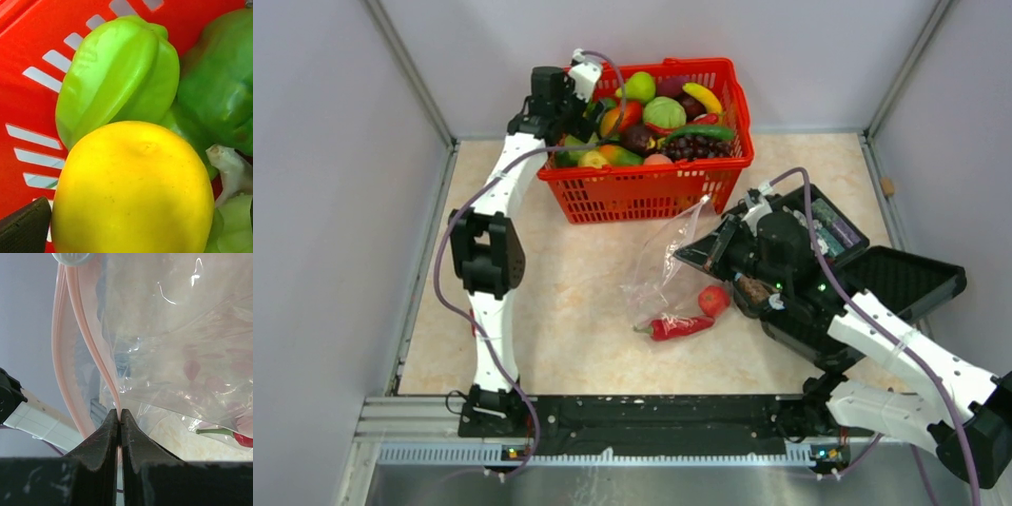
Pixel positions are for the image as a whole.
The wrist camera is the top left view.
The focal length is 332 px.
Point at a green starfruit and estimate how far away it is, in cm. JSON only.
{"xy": [117, 73], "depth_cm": 16.0}
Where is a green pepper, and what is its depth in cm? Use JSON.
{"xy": [251, 76], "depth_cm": 14.9}
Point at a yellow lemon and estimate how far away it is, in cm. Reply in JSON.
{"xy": [133, 206], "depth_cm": 12.8}
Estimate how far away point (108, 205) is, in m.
0.127
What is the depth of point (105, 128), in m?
0.143
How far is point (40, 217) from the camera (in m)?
0.132
